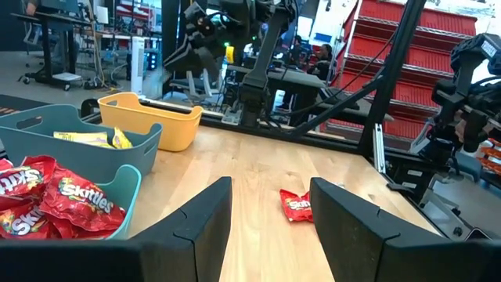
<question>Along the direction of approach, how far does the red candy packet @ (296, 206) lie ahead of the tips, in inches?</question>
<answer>10.3</answer>
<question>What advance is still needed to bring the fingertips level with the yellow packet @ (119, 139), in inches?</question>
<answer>11.5</answer>
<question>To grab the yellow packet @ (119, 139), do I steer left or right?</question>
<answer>left</answer>
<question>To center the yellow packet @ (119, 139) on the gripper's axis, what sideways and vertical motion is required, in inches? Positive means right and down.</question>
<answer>-9.0, 3.1</answer>
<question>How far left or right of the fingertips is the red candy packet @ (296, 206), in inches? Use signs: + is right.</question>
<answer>2.4</answer>
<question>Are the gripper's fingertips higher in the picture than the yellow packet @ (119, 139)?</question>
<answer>no</answer>
